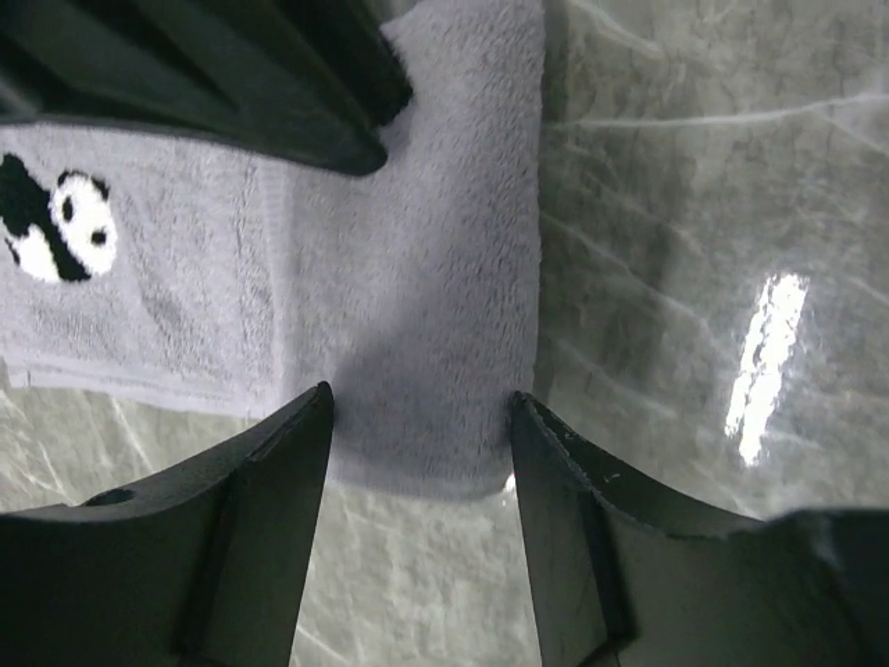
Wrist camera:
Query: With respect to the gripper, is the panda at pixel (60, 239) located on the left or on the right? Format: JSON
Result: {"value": "left"}
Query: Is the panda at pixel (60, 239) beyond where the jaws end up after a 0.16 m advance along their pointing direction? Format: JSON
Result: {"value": false}
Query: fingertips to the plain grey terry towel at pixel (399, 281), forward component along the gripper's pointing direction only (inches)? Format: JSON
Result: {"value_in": 1.0}
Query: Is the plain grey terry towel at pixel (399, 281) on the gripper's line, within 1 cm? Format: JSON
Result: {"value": false}
